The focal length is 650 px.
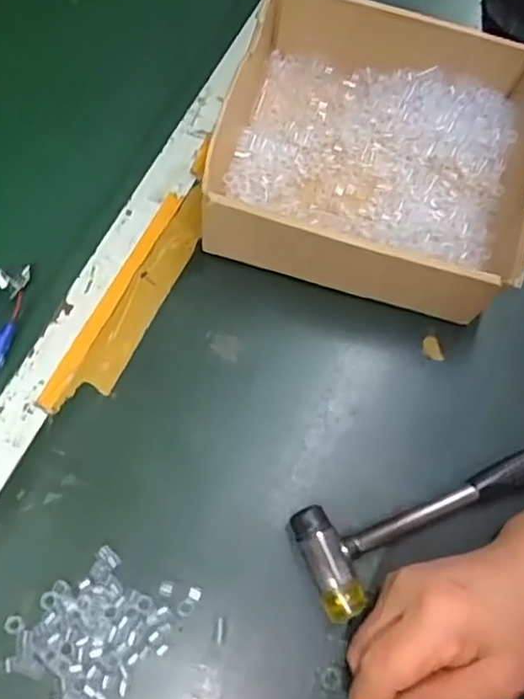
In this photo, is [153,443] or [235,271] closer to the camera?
[153,443]

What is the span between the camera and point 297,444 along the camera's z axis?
419mm

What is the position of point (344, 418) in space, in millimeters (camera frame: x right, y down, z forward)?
(54, 45, 426)

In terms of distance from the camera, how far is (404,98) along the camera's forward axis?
0.494 m

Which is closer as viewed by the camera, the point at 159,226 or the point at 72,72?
the point at 159,226

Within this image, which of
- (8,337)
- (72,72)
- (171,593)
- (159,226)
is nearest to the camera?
(171,593)

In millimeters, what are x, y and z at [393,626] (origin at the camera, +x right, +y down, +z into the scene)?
(65, 136, 324)

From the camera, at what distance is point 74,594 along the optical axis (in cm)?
37.2

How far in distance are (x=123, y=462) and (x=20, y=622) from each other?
0.102m

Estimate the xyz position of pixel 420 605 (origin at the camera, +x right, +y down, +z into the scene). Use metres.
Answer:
(0.077, 0.125, 0.320)

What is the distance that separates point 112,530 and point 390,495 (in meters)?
0.169

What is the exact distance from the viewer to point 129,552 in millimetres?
384

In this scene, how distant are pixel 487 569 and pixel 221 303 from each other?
0.233 meters

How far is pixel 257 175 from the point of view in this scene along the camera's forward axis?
1.522 feet

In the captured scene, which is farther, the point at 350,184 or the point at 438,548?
the point at 350,184

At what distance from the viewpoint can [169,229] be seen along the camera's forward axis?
1.540 feet

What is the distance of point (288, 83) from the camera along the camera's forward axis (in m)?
0.501

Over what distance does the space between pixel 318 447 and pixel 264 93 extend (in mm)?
274

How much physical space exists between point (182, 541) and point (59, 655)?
0.087 metres

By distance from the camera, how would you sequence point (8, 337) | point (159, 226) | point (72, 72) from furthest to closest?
point (72, 72), point (159, 226), point (8, 337)

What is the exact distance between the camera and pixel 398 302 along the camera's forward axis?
1.474 feet

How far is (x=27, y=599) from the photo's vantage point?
0.370 m

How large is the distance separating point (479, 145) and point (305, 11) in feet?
0.538
